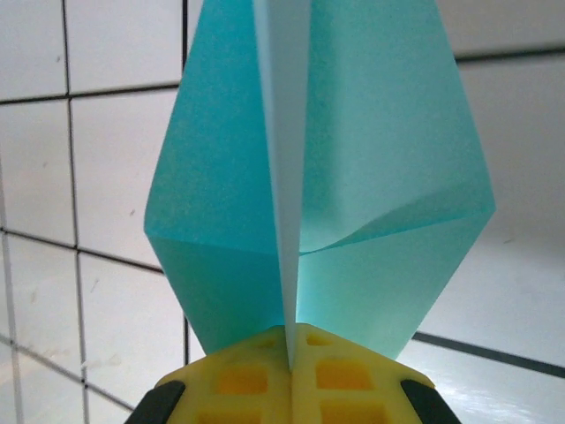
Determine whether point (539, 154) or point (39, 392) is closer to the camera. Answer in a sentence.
Weighing point (539, 154) against point (39, 392) for camera distance, the nearer is point (539, 154).
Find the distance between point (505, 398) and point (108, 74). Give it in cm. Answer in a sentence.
Point (505, 398) and point (108, 74) are 24.3 centimetres apart.
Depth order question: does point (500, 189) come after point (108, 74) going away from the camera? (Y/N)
N
